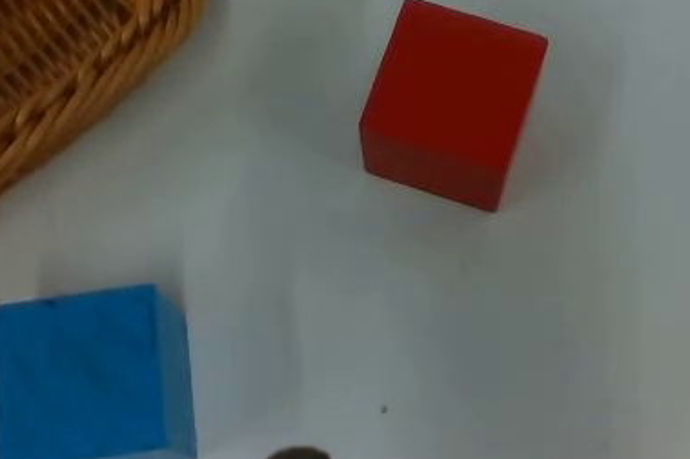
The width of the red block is 1.9 inches.
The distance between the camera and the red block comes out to 13.9 inches.
